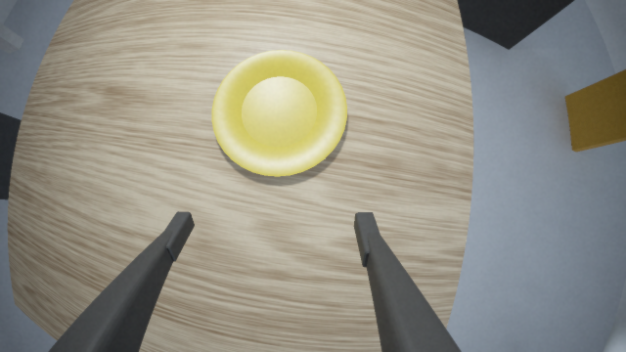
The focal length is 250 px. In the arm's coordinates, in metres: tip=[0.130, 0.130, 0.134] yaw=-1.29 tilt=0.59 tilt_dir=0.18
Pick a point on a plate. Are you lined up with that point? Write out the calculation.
Plate: pixel (279, 112)
Going straight down, the gripper lands at: (288, 207)
Offset right in the image: about -0.011 m
Offset up in the image: about 0.126 m
Image right, in the arm's axes = (cos(yaw), sin(yaw)) = (cos(-1.29), sin(-1.29)) = (0.277, -0.961)
Image up, in the arm's axes = (-sin(yaw), cos(yaw)) = (0.961, 0.277)
Move = offset right * image right + offset up * image up = -0.011 * (0.277, -0.961) + 0.126 * (0.961, 0.277) = (0.118, 0.045) m
Target = tip + move = (0.130, 0.130) + (0.118, 0.045) = (0.248, 0.175) m
Distance to move = sqrt(0.118^2 + 0.045^2) = 0.126 m
Lined up (within 0.02 m)? 0.126 >= 0.02, so no
